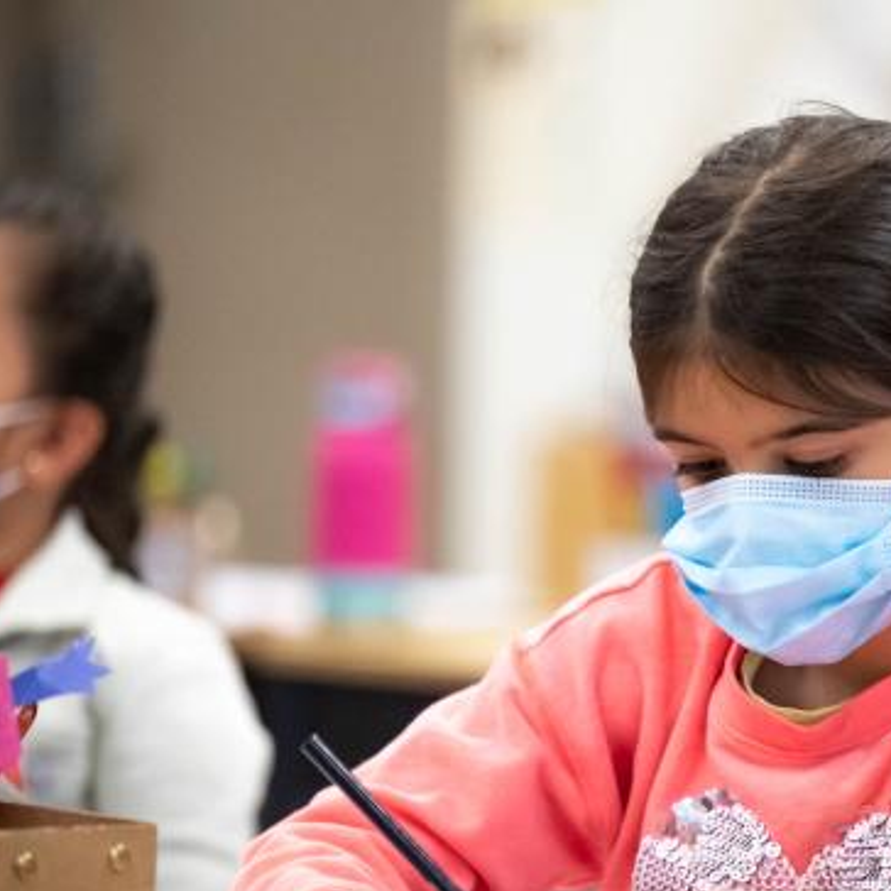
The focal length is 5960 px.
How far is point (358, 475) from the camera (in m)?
5.858
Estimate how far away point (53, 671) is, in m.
2.877
